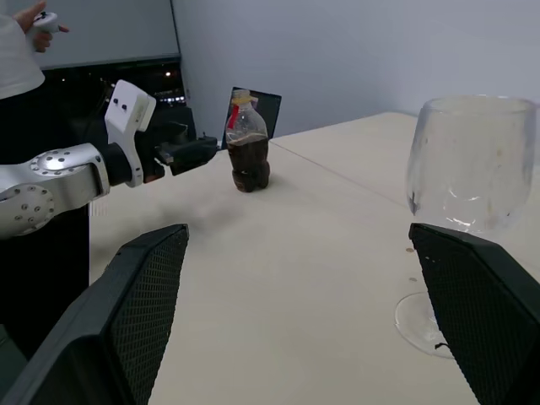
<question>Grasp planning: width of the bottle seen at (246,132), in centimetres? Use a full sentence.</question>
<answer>From the image, the width of the bottle seen at (246,132) is estimated at 6.1 cm.</answer>
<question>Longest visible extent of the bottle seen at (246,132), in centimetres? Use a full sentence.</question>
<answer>The physical length of the bottle seen at (246,132) comes to roughly 15.0 cm.</answer>
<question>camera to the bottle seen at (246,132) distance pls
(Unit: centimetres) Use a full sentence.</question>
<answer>The z-distance from the camera to the bottle seen at (246,132) is 48.3 cm.</answer>
